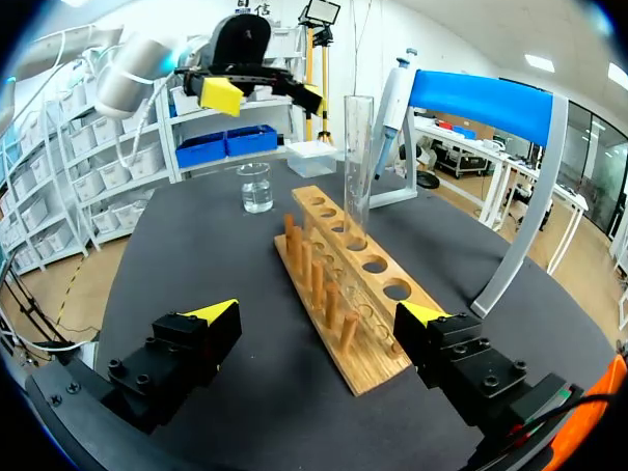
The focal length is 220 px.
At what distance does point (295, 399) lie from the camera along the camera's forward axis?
0.152 meters

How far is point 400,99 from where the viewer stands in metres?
0.258

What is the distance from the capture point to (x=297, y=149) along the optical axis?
1.784 feet

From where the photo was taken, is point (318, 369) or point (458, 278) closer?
point (318, 369)

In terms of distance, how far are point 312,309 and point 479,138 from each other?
3.442m

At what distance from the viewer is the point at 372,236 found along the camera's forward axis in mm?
343

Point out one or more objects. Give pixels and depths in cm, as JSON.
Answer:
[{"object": "white tip box", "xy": [311, 155], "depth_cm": 51.8}, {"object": "rack", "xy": [347, 285], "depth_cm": 23.9}]

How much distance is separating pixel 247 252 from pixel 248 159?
6.453 ft

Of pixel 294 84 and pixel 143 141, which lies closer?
pixel 294 84

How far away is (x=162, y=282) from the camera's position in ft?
0.856

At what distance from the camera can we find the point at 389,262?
0.170 m

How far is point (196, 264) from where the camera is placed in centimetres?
29.7

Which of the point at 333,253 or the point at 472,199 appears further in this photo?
the point at 472,199

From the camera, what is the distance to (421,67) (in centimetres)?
223.0

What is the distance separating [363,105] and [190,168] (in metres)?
1.775

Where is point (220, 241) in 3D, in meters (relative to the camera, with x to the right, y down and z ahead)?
(-0.155, 0.010, 0.341)

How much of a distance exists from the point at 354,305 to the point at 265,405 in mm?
137

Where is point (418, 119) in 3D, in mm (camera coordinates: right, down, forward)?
(1038, -1140, 1773)
